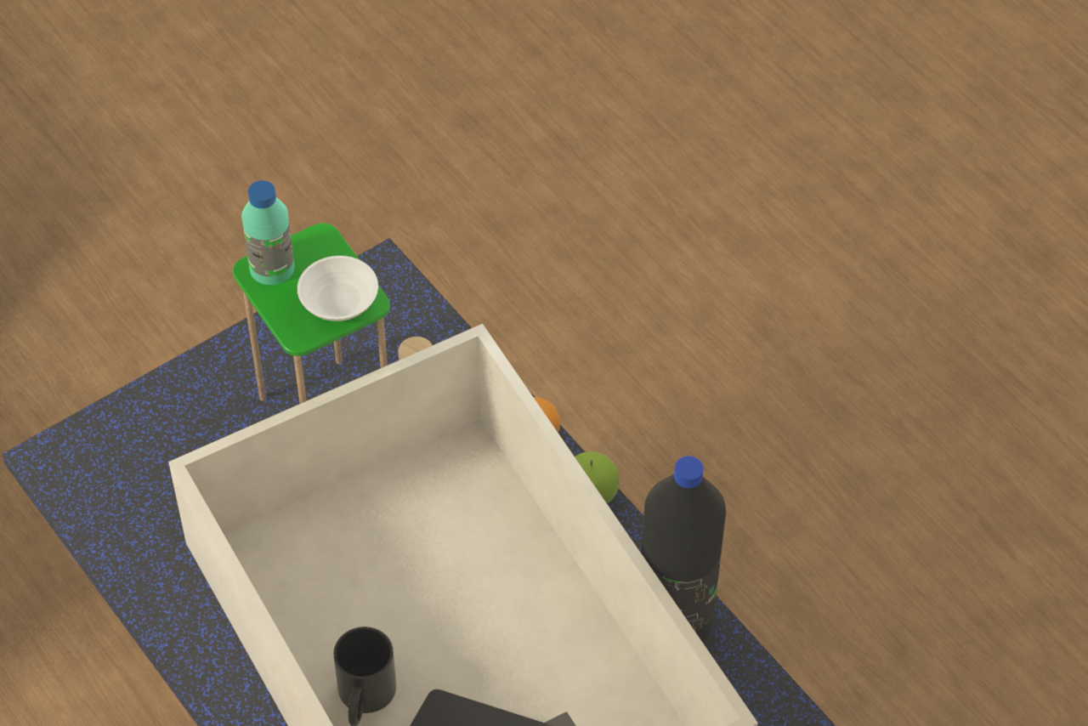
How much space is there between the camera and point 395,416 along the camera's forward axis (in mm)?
2838

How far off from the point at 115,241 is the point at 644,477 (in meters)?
0.982

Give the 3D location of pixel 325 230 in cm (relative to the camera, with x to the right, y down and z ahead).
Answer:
(-25.3, -15.3, 278.8)

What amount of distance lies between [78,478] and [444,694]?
55.8 cm

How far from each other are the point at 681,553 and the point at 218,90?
188.3cm

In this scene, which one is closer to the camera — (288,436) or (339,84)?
(288,436)

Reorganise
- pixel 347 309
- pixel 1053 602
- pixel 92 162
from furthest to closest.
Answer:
pixel 92 162 → pixel 1053 602 → pixel 347 309

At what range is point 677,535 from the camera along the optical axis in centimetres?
255.7

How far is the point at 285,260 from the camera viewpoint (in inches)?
106.98

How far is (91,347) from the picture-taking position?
3.848 metres

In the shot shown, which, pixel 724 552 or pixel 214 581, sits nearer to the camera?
pixel 214 581

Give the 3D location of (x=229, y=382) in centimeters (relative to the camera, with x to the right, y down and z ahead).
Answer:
(-38.9, 2.4, 297.2)

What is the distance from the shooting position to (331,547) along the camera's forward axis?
9.271 ft

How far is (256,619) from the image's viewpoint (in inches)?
101.80

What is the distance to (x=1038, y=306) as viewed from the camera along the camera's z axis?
390.6 centimetres

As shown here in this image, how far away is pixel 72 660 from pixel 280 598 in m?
0.835

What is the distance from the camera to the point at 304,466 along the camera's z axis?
9.240ft
